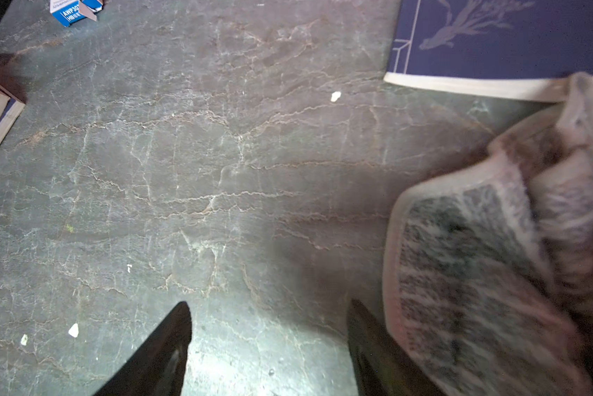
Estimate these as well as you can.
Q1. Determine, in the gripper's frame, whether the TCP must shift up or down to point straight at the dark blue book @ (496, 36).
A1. up

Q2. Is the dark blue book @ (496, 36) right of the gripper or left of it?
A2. right

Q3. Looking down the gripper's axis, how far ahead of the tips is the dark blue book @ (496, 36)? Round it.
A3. 8 cm

